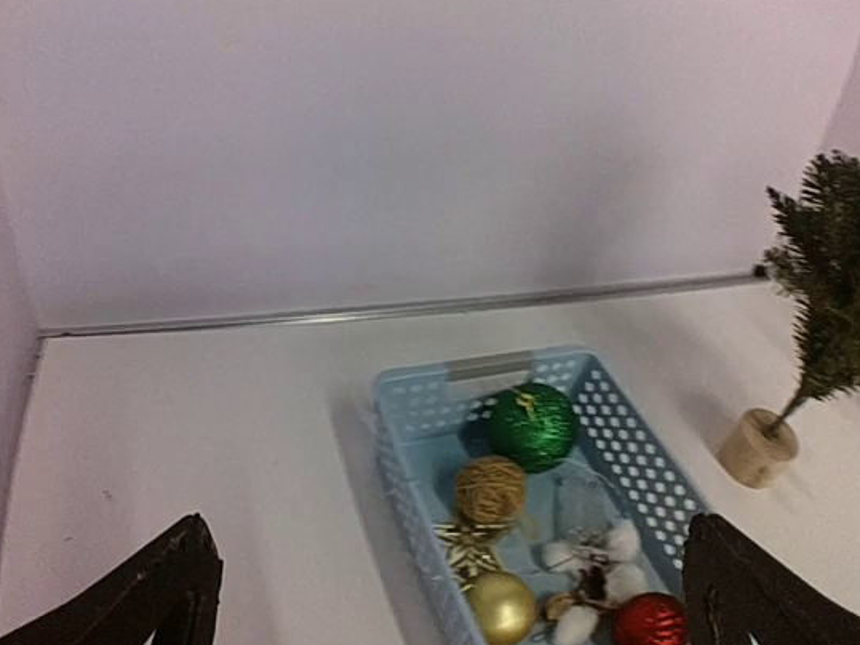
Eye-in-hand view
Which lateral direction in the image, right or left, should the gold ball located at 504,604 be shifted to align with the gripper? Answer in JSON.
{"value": "left"}
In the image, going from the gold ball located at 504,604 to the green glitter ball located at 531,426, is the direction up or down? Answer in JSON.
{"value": "up"}
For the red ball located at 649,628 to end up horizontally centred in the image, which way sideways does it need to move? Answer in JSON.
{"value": "left"}
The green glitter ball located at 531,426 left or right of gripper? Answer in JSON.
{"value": "right"}
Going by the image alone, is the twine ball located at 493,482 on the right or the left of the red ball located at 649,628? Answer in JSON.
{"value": "left"}
